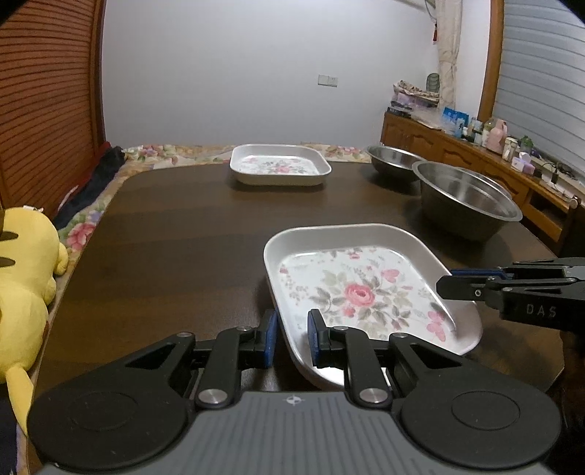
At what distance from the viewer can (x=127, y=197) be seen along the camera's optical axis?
12.77 inches

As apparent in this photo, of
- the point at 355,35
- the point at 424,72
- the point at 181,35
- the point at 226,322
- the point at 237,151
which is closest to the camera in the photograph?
the point at 226,322

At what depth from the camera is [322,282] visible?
20.6 cm

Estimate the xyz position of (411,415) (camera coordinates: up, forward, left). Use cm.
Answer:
(-3.7, 5.0, -2.6)

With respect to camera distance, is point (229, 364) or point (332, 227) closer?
point (229, 364)

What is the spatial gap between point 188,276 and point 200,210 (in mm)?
117

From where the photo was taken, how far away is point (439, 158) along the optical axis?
1.641 meters

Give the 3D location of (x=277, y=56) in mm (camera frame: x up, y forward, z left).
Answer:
(1540, 1709, 139)

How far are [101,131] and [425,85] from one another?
103.79 inches

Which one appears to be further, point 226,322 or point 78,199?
point 78,199

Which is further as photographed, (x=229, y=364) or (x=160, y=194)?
(x=160, y=194)

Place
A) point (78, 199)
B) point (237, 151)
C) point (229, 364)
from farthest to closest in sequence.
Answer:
point (78, 199), point (237, 151), point (229, 364)

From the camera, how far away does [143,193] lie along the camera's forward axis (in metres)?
0.334

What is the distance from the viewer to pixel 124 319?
17.1 centimetres

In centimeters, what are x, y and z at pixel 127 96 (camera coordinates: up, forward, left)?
(123.5, 156.9, 132.1)

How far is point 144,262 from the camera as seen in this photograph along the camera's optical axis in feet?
0.733

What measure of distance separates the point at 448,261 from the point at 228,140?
6.982ft

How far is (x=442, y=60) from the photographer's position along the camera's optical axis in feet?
5.282

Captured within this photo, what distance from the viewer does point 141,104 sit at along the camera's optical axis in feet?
5.407

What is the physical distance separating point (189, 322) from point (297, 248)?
4.14 inches

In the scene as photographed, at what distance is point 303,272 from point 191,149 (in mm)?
1378

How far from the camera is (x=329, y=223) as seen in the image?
30.6 cm

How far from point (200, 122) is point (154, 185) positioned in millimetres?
1880
